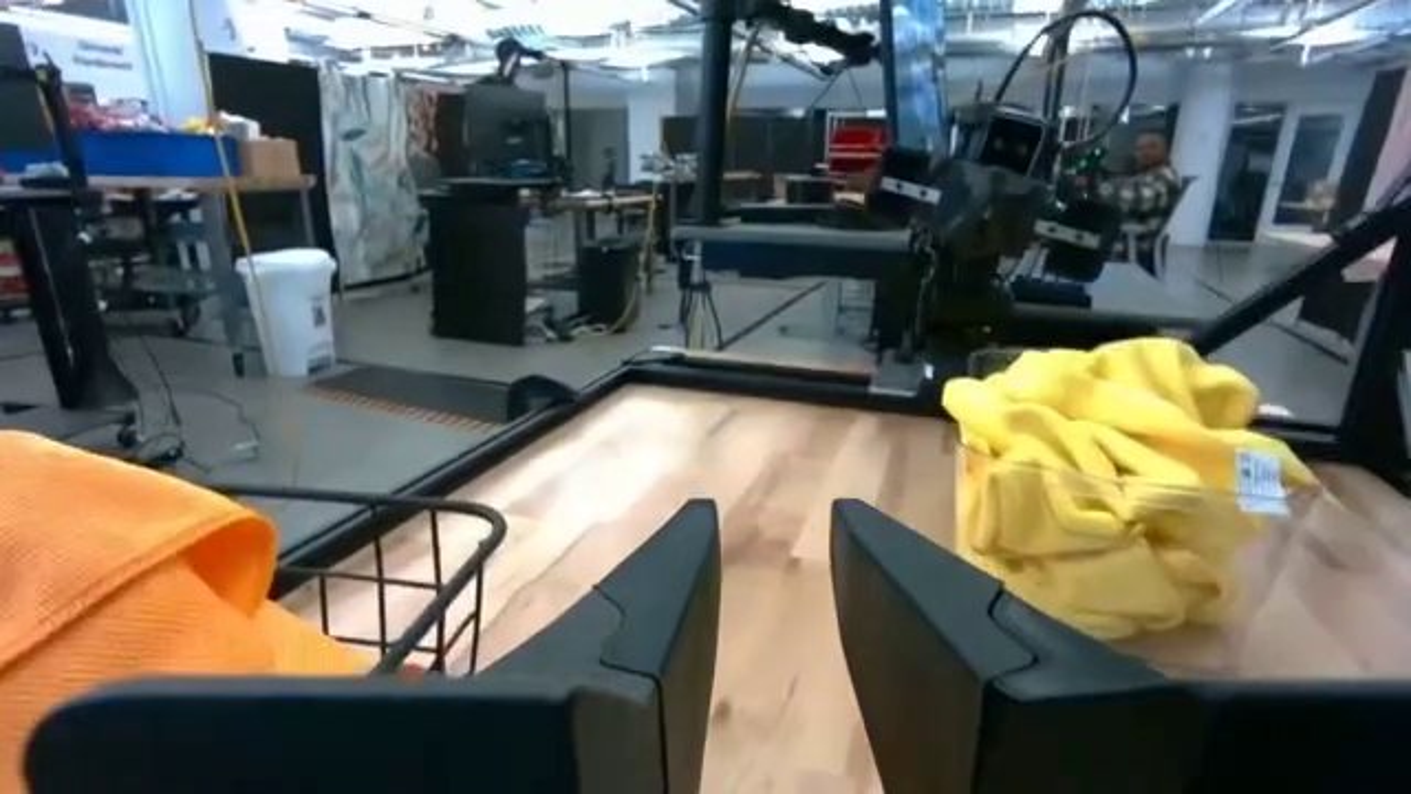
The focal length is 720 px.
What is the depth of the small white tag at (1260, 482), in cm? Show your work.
True size ≈ 3.1 cm
Endpoints: (1256, 450), (1264, 512)
Apparent size = √((1264 - 1256)² + (512 - 450)²) = 63 px
Distance = focal length · true size / apparent size = 720 · 3.1 / 63 = 35.4 cm
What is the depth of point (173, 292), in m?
3.62
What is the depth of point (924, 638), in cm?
7.0
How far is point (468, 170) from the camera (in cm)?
439.4
